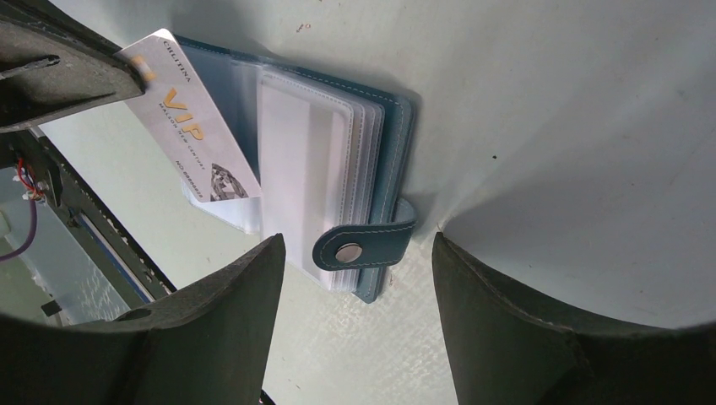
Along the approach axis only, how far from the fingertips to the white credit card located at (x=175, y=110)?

Estimated 6.8 cm.

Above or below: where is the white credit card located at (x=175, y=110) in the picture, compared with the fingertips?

In the picture, the white credit card located at (x=175, y=110) is above the fingertips.

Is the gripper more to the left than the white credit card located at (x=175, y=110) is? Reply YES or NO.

NO

